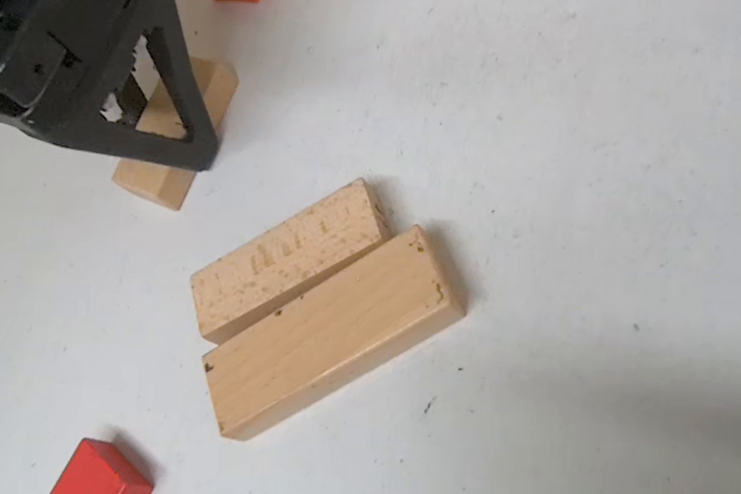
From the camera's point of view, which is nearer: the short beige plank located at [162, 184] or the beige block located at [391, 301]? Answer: the beige block
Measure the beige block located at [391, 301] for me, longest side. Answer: 0.090 m
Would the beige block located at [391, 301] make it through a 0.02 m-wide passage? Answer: no
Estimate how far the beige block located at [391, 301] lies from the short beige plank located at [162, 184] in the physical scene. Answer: 0.120 m
